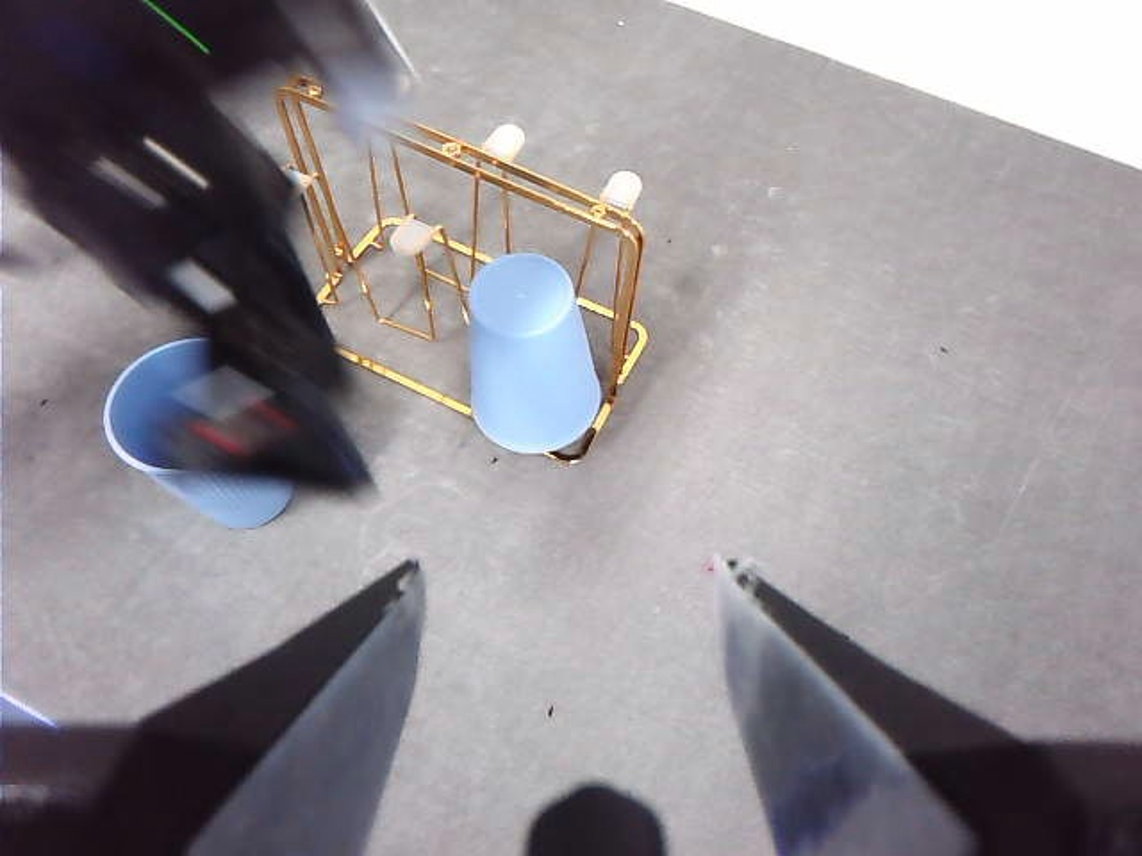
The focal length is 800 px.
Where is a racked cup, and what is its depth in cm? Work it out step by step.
Location: (529, 359)
Opposite edges: (470, 353), (591, 353)
Size in the image = 591 − 470 = 121 px
Actual size ≈ 6.8 cm
Depth = focal length × actual size ÷ size in the image = 800 × 6.8 ÷ 121 = 45.0 cm
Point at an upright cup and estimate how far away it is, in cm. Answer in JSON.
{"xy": [223, 496], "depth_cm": 44.8}
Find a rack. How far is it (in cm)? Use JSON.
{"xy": [505, 139], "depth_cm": 49.6}
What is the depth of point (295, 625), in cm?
47.3
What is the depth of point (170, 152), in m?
0.259
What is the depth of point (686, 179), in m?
0.669
